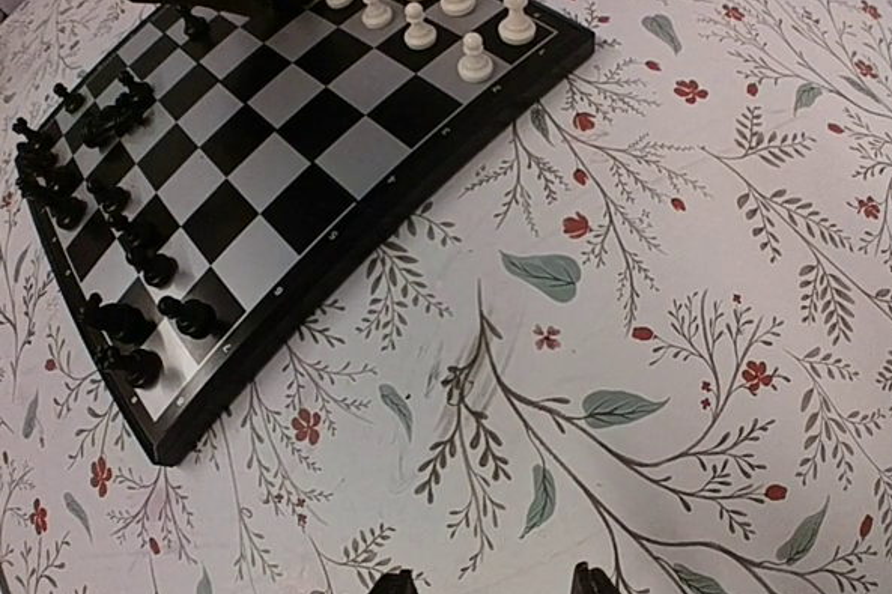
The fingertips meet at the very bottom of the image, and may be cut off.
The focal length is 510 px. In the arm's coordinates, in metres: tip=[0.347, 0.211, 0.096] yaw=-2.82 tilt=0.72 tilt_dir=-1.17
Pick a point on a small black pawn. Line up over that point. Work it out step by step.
Small black pawn: pixel (142, 367)
Where the gripper would land: (507, 537)
Offset right in the picture ~ -0.154 m
Offset up in the picture ~ 0.064 m
Picture right, in the arm's axes = (cos(yaw), sin(yaw)) = (cos(-2.82), sin(-2.82)) = (-0.949, -0.316)
Picture up, in the arm's axes = (-sin(yaw), cos(yaw)) = (0.316, -0.949)
Move = offset right * picture right + offset up * picture up = -0.154 * (-0.949, -0.316) + 0.064 * (0.316, -0.949) = (0.166, -0.012) m
New position = tip + move = (0.347, 0.211) + (0.166, -0.012) = (0.513, 0.199) m
Length of the move = sqrt(0.166**2 + (-0.012)**2) = 0.166 m
Lined up before moving (within 0.02 m)? 0.166 >= 0.02, so no
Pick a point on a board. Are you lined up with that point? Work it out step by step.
Board: pixel (298, 131)
Where the gripper would land: (507, 537)
Offset right in the picture ~ -0.090 m
Offset up in the picture ~ 0.174 m
Picture right, in the arm's axes = (cos(yaw), sin(yaw)) = (cos(-2.82), sin(-2.82)) = (-0.949, -0.316)
Picture up, in the arm's axes = (-sin(yaw), cos(yaw)) = (0.316, -0.949)
Move = offset right * picture right + offset up * picture up = -0.090 * (-0.949, -0.316) + 0.174 * (0.316, -0.949) = (0.140, -0.137) m
New position = tip + move = (0.347, 0.211) + (0.140, -0.137) = (0.487, 0.074) m
Length of the move = sqrt(0.140**2 + (-0.137)**2) = 0.196 m
Lined up (within 0.02 m)? 0.196 >= 0.02, so no
